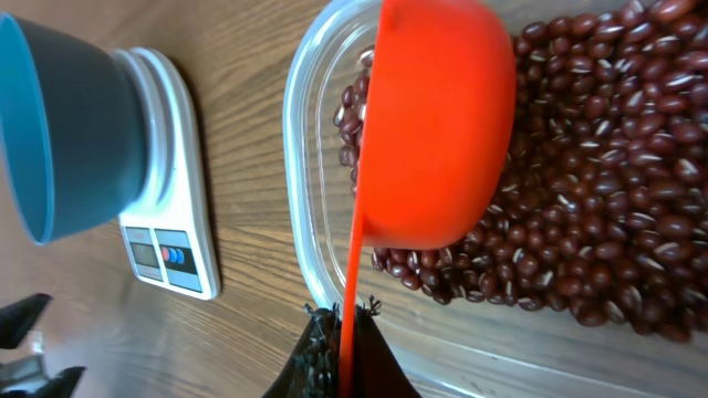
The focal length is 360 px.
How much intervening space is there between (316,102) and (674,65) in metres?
0.102

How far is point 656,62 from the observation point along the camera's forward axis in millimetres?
98

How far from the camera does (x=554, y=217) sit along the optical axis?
0.368 ft

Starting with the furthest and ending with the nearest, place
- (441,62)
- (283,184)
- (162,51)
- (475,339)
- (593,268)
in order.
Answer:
(162,51) → (283,184) → (475,339) → (593,268) → (441,62)

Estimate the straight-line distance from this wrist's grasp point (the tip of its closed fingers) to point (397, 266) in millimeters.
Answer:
44

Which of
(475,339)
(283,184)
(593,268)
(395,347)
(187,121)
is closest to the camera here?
(593,268)

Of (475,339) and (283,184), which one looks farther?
(283,184)

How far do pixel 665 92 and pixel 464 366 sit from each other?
13.9cm

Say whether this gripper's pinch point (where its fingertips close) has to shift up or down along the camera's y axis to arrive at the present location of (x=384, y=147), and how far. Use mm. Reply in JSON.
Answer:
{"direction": "up", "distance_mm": 46}

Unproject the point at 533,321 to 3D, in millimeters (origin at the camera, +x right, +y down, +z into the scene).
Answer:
(78, 53, 151)

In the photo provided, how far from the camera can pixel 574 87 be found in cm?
11.1

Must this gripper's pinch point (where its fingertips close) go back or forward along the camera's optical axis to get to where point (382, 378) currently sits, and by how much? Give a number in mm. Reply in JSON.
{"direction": "back", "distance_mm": 35}

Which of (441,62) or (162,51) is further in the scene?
(162,51)

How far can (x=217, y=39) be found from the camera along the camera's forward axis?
27.0 cm

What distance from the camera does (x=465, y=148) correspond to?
0.275 ft

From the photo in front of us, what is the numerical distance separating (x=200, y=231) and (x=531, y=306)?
250mm

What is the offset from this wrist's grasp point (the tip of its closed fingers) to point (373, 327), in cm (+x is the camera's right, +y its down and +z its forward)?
(0.5, -0.6, -1.5)

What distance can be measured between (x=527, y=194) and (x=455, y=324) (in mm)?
85

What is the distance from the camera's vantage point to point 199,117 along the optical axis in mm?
298

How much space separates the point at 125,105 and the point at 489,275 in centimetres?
26.5

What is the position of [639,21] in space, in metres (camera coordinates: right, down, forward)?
(0.081, -0.049, 0.099)

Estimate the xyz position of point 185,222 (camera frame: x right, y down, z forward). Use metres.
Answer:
(-0.134, 0.020, 0.289)

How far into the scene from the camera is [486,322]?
165 millimetres

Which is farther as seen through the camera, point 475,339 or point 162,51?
point 162,51

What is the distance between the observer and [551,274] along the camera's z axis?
0.109m

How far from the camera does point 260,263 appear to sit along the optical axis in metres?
0.268

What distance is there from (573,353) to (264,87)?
0.738 ft
